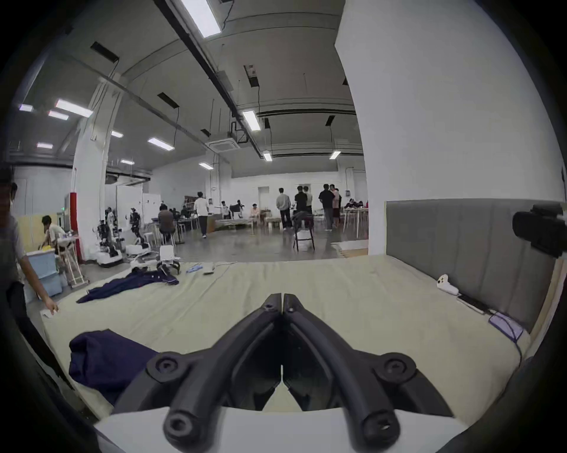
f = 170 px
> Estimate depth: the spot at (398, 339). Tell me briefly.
That's 31.5 cm.
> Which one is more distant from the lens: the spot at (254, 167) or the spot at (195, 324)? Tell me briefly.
The spot at (254, 167) is the more distant one.
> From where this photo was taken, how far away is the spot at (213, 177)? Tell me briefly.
It's roughly 771.8 cm from the lens.
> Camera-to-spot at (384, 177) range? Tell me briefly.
Estimated at 114.3 cm.
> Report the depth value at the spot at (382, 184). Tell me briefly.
118.6 cm.
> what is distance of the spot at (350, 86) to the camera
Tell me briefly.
It's about 136.4 cm away.
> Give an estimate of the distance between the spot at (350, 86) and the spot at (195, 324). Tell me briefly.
Straight line: 238.4 cm.
